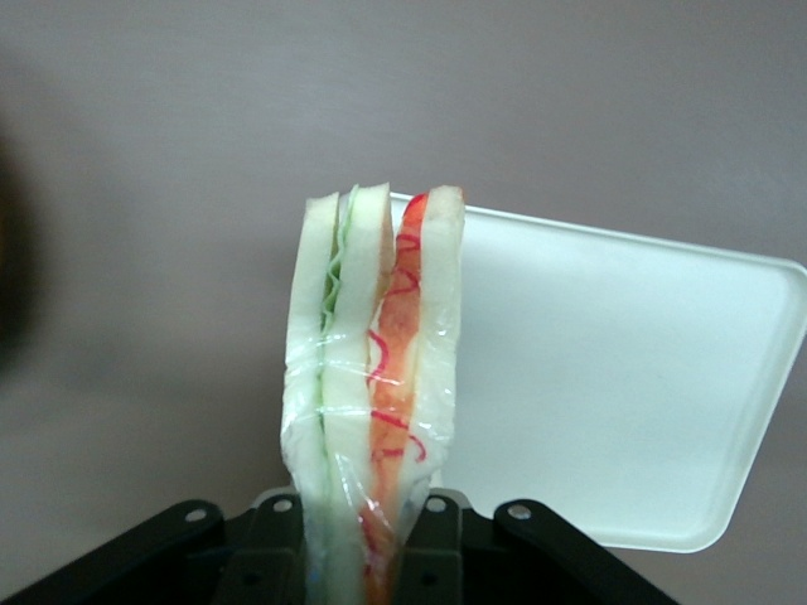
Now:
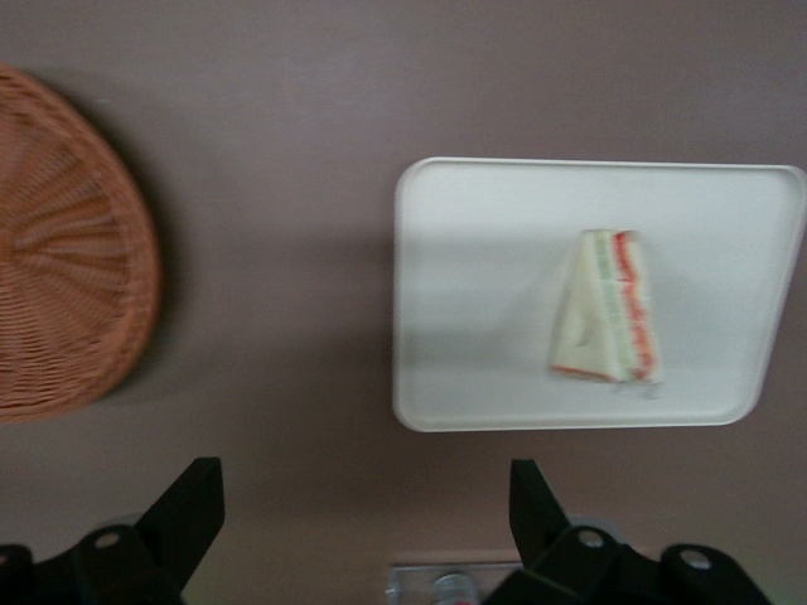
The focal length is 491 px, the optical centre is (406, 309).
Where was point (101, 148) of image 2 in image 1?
out of view
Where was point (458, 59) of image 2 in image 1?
[421, 76]
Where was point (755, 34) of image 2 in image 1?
[776, 105]
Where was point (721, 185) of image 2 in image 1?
[717, 274]
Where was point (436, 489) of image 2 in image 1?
hidden
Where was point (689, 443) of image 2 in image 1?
[643, 567]
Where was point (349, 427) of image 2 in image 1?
[236, 502]
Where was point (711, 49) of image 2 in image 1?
[724, 114]
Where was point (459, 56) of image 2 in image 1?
[423, 72]
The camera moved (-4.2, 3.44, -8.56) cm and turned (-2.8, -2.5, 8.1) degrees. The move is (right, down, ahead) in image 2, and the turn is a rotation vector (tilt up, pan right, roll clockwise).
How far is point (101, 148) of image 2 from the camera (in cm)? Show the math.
Match in image 1: out of view, so can't triangulate
Estimated depth ~ 35.2 cm
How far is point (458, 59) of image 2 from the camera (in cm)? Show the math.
Match in image 1: (421, 76)
Lens distortion: small
With the camera's turn undone = (421, 76) rotated by (2.8, 2.5, -8.1) degrees = (407, 44)
Disparity in x = 407 - 458 = -51 px
Pixels from centre = 407 - 406 = 1 px
Depth = (focal length * move right - pixels from centre * move ahead) / disparity = (491 * (-4.2) - 1 * (-8.56)) / (-51) = (-2062.2 - (-8.56)) / (-51) = -2053.64 / (-51) = 40.3 cm
